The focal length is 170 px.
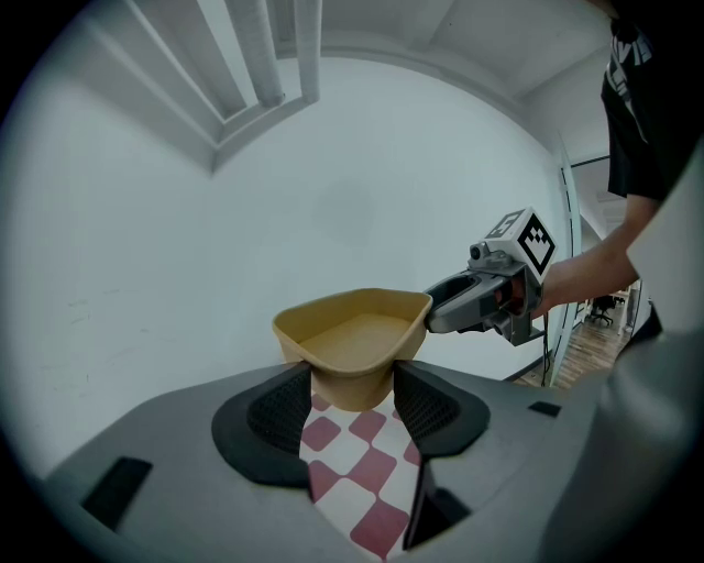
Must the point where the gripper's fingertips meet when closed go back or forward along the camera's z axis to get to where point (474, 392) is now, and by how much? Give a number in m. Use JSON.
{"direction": "back", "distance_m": 0.066}

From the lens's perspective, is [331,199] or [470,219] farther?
[470,219]

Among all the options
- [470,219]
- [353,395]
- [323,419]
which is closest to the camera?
[353,395]

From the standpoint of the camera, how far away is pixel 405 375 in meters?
0.077

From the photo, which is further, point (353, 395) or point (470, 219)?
point (470, 219)

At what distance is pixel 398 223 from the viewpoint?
0.763 metres

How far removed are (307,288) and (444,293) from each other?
62.9 centimetres

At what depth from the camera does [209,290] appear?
2.234ft

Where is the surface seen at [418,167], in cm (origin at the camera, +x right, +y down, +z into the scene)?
(34.3, -59.2, 73.7)

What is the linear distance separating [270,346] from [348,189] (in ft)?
2.834

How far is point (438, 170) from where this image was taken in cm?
75.0

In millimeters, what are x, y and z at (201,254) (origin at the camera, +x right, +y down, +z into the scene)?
(-738, -127, 641)

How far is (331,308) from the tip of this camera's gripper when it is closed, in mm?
67

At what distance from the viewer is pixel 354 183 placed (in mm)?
715

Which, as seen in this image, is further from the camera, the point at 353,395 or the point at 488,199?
the point at 488,199

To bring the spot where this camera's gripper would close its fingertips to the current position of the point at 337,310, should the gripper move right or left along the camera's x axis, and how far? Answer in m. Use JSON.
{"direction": "left", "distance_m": 0.025}

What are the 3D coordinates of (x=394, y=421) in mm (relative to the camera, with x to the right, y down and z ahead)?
(99, 339, 321)

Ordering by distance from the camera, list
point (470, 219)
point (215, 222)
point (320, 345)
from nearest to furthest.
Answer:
point (320, 345) < point (215, 222) < point (470, 219)

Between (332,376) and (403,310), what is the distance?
0.389 ft

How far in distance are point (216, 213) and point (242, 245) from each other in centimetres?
23.1

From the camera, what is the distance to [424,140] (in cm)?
71.8

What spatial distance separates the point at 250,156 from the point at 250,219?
0.337 m

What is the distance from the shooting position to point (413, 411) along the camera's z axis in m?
0.069

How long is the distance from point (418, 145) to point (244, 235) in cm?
101.1

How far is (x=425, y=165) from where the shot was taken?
0.739m

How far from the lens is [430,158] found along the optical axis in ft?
2.415

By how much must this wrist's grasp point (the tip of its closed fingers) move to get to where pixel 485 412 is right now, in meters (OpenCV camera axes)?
(0.035, -0.011, -0.074)
